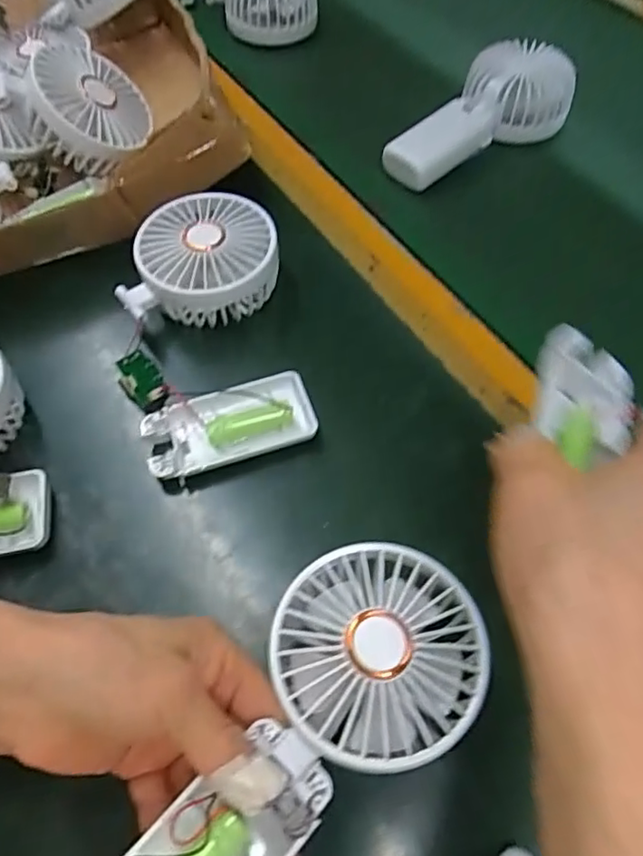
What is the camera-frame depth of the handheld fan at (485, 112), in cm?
46.9
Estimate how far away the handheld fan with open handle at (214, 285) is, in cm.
36.2
